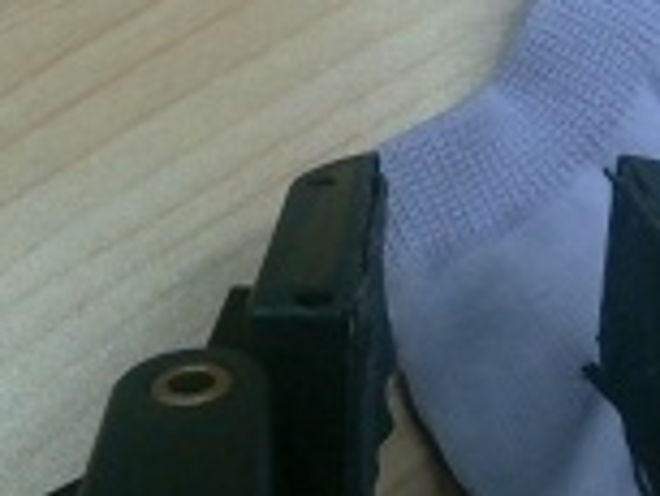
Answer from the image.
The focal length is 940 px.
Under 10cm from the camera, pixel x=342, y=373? yes
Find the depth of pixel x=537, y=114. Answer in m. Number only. 0.123
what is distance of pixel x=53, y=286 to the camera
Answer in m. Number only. 0.124
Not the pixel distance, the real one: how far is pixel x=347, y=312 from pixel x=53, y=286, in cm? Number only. 6.3
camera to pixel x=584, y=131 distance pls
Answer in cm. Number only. 12.2
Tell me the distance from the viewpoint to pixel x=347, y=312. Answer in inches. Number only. 2.9
